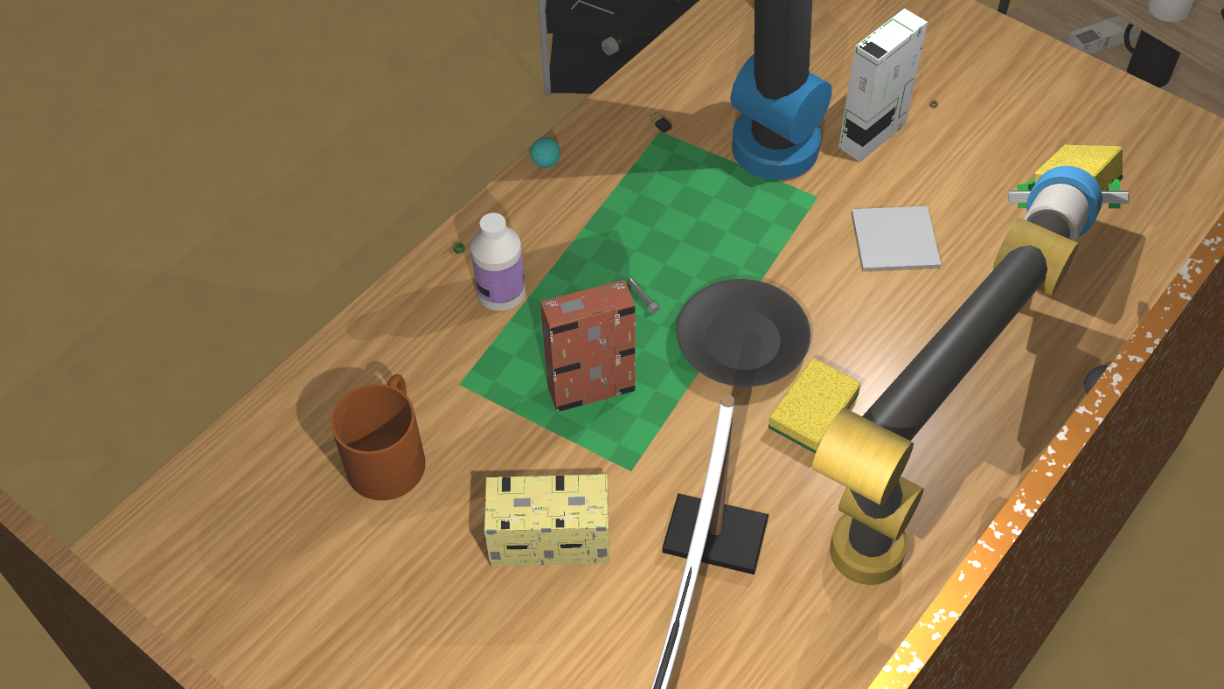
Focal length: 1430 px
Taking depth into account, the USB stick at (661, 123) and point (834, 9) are 0.34 metres apart.
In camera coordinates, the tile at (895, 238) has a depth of 1.79 metres.
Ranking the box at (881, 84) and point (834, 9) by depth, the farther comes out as point (834, 9).
